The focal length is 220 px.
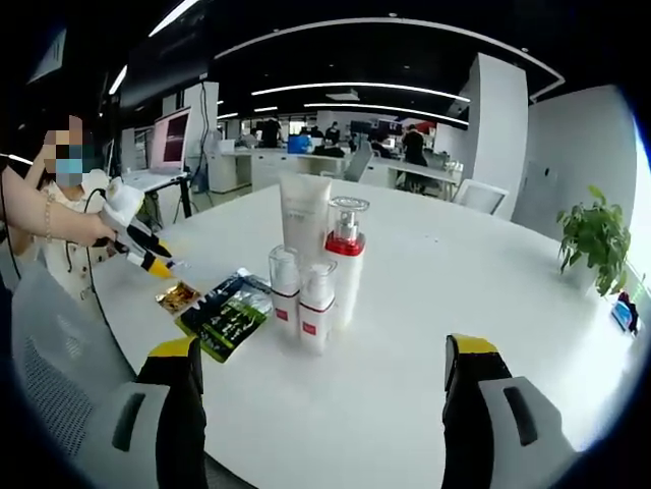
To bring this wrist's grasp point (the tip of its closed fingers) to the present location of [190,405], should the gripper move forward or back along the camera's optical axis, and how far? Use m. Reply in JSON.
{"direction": "back", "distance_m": 0.075}

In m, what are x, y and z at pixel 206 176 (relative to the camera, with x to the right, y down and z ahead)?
(-2.113, -1.255, 3.414)

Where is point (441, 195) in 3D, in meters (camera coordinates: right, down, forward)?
(1.799, -0.753, 2.824)

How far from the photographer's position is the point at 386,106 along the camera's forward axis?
15.137 feet

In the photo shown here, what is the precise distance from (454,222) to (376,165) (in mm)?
1730

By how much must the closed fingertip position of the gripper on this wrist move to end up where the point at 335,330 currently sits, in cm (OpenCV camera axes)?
(0.5, 5.5, 13.7)

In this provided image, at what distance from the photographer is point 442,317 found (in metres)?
0.286

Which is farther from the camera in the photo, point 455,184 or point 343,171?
point 343,171

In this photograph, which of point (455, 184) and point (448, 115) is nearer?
point (455, 184)

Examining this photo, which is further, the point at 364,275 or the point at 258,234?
the point at 258,234

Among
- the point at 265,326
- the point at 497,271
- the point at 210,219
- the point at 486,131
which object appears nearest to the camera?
the point at 265,326

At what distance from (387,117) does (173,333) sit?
6023 millimetres

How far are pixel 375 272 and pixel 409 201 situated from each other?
611mm

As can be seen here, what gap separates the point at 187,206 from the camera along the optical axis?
792 millimetres

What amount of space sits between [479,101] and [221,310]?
10.114 ft

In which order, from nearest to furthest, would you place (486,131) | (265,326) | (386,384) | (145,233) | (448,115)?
(386,384) → (265,326) → (145,233) → (486,131) → (448,115)

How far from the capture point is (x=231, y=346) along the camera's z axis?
0.227 m

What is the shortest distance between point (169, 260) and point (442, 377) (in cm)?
52.9

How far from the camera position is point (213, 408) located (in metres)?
0.153

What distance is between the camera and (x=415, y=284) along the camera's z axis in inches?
14.23

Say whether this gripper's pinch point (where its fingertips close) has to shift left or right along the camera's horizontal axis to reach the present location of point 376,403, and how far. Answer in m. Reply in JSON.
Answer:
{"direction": "right", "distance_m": 0.045}

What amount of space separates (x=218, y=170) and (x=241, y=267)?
3.532 metres

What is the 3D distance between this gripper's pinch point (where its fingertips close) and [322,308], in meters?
0.066

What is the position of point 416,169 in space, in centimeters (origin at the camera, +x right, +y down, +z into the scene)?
(117.9, -94.4, 239.8)

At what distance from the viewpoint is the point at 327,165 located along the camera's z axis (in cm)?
269.3

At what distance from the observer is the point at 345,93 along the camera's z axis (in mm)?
4596

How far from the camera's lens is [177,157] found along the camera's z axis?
0.576 m
